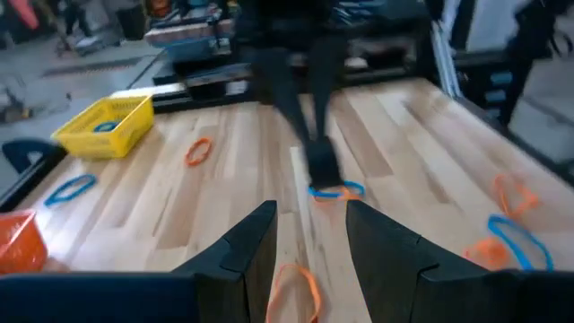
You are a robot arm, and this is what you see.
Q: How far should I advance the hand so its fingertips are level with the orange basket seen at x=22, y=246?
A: About 6.1 inches.
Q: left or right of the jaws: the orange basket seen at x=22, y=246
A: Left.
